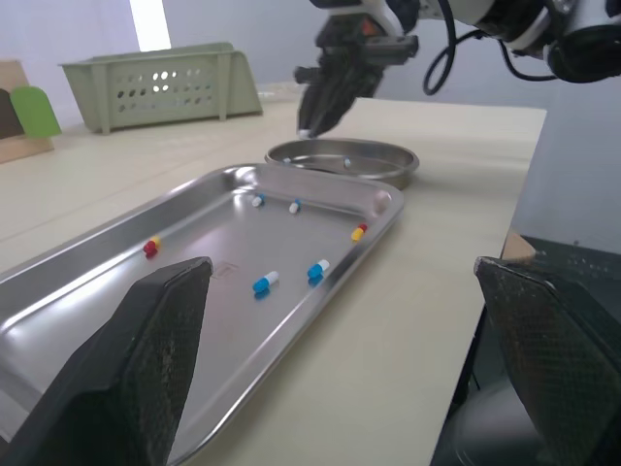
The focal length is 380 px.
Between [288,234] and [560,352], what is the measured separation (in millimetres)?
270

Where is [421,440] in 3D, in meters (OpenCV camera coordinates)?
(0.046, 0.092, 0.167)

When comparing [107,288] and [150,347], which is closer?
[150,347]

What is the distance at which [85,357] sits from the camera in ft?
0.192

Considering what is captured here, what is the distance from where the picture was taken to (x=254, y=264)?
291 millimetres

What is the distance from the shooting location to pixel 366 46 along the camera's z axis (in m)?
0.317

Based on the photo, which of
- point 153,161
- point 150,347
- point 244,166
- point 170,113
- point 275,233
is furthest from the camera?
point 170,113

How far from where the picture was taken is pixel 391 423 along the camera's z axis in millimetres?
174

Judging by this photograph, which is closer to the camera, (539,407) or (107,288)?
(539,407)

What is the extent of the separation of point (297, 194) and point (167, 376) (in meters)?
0.325

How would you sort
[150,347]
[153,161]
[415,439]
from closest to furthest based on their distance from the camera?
[150,347] < [415,439] < [153,161]

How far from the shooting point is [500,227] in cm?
32.6

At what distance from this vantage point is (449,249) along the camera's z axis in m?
0.299

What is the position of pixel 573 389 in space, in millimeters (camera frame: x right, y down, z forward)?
(44, 27, 66)

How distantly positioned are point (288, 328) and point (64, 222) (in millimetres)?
297

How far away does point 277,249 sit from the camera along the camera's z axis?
1.014 ft

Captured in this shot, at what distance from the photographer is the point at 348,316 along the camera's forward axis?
0.779 ft

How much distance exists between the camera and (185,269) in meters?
0.084

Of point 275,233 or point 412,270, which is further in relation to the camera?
point 275,233

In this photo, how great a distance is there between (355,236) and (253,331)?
123 millimetres

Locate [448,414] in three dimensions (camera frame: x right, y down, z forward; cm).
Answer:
(6.4, 8.8, 18.4)

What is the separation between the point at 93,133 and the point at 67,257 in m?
0.493

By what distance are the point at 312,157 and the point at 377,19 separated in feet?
0.678
